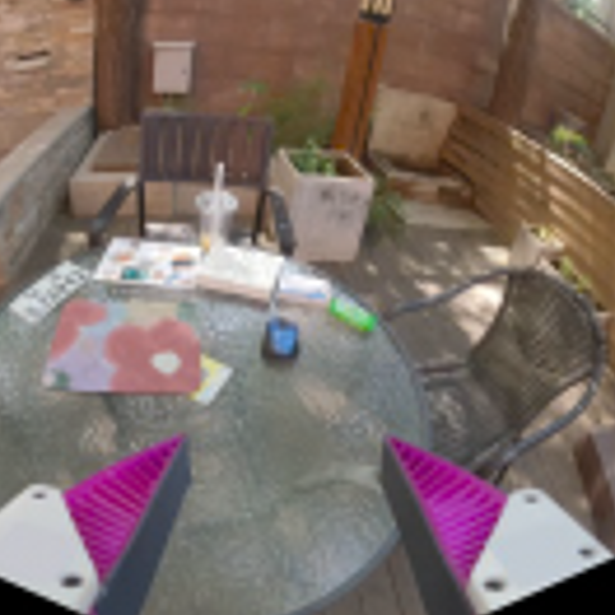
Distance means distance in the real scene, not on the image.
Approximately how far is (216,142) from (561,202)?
92.75 inches

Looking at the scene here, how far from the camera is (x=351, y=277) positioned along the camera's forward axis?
2.21 metres

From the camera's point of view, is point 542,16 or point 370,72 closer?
point 370,72

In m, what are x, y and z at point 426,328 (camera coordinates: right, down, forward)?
(0.602, 0.108, 2.006)

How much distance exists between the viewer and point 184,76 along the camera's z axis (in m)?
2.83

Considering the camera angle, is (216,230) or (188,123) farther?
(188,123)

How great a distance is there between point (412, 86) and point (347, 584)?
390.0cm

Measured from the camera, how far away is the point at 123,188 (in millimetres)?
1245

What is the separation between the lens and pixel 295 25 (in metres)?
2.81

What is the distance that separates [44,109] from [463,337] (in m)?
3.49

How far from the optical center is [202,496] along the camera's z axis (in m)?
0.47

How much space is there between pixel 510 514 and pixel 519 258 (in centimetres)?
293.0

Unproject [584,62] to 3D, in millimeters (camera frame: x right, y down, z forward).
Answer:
(3367, -2830, 3256)

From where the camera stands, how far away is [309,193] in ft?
6.34

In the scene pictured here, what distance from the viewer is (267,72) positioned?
119.83 inches

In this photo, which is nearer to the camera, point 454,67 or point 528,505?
point 528,505

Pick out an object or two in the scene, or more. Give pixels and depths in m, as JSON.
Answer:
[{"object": "flat printed mat", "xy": [132, 347], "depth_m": 0.624}, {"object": "white box-like container", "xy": [225, 258], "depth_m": 0.815}]

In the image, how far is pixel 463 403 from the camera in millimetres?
1169
